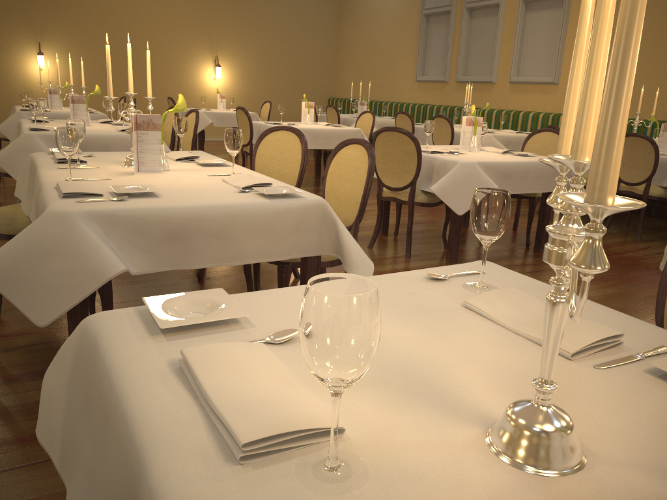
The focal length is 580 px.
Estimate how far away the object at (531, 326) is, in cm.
112.3
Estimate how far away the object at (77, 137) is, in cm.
288.0
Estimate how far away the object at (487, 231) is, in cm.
130.3
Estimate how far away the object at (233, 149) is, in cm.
272.2
